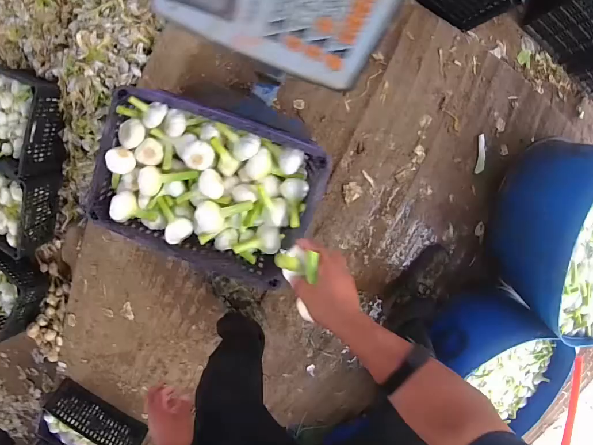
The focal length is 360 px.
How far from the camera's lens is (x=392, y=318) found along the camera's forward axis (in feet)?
3.344

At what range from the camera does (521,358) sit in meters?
1.016

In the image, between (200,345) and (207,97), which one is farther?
(200,345)

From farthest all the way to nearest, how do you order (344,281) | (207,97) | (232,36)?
(207,97)
(344,281)
(232,36)

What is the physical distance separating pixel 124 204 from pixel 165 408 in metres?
0.416

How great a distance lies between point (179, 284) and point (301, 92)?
69.7 centimetres

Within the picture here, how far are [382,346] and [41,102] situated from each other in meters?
1.066

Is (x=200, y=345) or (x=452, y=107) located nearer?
(x=452, y=107)

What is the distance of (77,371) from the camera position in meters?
1.186

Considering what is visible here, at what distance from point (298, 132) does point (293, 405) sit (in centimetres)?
102.5

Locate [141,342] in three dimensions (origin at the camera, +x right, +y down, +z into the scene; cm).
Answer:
(-54.5, 44.5, 114.6)

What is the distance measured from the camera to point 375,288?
1.115 m

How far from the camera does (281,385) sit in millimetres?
1213

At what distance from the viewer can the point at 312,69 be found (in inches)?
13.13

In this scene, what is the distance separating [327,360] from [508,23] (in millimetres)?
1410

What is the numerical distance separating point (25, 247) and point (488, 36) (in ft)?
5.880

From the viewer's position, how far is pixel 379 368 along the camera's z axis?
1.462 ft

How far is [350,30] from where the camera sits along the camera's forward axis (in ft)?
0.950

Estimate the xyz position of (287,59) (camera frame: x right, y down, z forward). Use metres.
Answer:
(-0.007, -0.164, 0.332)

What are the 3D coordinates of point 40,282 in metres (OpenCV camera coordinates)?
(-1.001, 0.264, 1.128)

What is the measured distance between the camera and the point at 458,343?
0.904 m

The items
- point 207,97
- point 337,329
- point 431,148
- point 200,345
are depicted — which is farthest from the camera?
point 200,345
